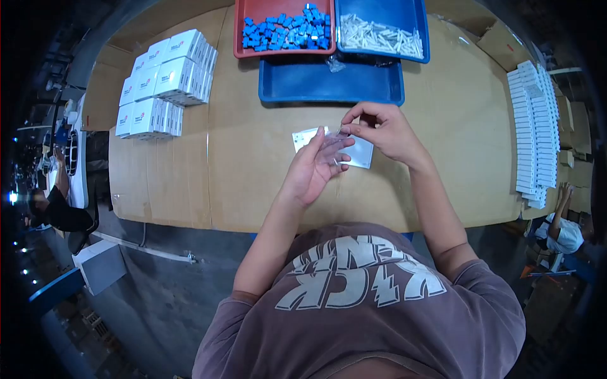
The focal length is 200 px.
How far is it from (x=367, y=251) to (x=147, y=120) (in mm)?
559

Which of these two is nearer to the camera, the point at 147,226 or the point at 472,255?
the point at 472,255

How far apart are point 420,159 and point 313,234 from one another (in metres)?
0.26

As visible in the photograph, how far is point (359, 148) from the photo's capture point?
0.45 metres

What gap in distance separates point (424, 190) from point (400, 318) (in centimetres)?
21.4

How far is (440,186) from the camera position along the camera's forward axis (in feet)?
0.94

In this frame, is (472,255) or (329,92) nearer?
(472,255)

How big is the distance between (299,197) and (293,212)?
31mm

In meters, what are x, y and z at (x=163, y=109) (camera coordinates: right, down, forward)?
(-0.375, -0.219, 0.361)

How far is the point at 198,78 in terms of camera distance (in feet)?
1.23

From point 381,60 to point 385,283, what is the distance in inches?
19.88

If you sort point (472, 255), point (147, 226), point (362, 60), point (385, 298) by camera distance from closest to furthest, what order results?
1. point (385, 298)
2. point (472, 255)
3. point (362, 60)
4. point (147, 226)

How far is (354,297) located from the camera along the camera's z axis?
9.09 inches

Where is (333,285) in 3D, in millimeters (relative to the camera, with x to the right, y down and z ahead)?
(34, 127, 251)

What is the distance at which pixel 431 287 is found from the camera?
20.7 cm

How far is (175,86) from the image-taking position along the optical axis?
308 mm

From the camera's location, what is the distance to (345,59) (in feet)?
1.35

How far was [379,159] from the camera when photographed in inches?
18.37

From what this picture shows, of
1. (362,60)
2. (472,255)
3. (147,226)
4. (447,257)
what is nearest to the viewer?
(472,255)

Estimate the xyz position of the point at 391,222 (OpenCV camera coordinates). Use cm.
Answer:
(22.1, 7.3, 48.4)

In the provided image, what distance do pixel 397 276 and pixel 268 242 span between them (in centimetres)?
23.6

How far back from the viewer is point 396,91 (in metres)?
0.40

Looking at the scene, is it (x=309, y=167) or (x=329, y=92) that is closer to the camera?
(x=309, y=167)
